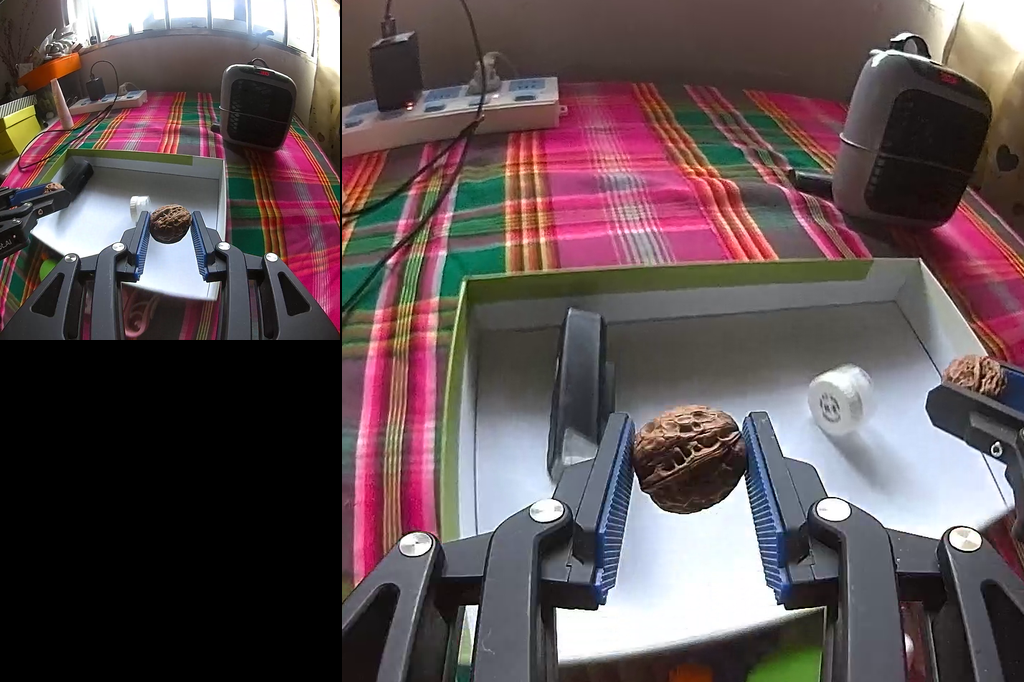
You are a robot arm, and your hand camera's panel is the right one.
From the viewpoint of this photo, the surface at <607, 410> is 0.16 metres away.
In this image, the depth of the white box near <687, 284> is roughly 0.20 metres.
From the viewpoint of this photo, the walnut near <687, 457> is 0.11 metres away.
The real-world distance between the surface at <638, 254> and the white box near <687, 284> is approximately 0.05 metres.
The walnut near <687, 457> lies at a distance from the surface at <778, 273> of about 0.13 metres.
